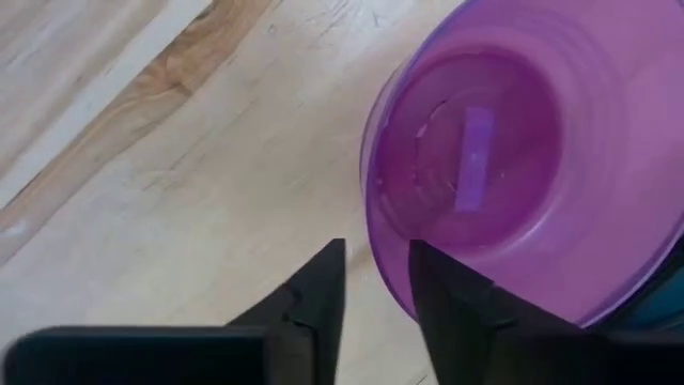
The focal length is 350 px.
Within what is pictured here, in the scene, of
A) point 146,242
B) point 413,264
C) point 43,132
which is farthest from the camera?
point 146,242

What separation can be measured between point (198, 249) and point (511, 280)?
5.07 inches

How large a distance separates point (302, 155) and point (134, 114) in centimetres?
6.1

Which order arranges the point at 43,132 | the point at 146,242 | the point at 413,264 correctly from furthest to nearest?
the point at 146,242
the point at 43,132
the point at 413,264

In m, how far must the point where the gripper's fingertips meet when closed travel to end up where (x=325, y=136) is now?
0.053

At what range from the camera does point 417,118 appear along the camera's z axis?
13.8 cm

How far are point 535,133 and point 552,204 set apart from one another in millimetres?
33

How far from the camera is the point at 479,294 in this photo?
2.65 inches

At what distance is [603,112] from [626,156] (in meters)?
0.019

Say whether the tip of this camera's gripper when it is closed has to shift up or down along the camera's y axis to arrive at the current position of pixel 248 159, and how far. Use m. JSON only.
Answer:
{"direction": "up", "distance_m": 0.033}

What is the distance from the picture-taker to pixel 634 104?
12.6cm

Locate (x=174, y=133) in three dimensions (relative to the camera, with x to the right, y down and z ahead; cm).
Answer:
(-6.1, -2.3, 12.4)

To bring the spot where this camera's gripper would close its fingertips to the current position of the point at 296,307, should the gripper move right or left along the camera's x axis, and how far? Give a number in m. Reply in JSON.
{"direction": "left", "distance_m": 0.019}

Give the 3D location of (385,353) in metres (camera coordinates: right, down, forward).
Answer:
(0.022, 0.083, 0.183)

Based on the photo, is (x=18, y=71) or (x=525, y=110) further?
(x=525, y=110)

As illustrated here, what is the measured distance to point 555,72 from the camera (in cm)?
13.4

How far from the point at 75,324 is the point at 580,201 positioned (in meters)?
0.216

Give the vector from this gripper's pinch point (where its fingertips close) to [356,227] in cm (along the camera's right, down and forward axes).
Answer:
(-0.5, -0.5, 4.4)

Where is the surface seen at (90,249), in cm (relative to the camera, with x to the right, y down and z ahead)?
(-9.8, 2.1, 13.2)

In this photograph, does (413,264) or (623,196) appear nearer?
(413,264)

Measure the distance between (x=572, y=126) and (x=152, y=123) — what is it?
16.4 centimetres

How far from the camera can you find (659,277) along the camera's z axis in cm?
19.0

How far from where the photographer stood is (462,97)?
14.0 centimetres

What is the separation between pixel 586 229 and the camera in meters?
0.139

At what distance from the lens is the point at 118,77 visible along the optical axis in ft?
0.376

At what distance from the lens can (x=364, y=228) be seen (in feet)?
0.506
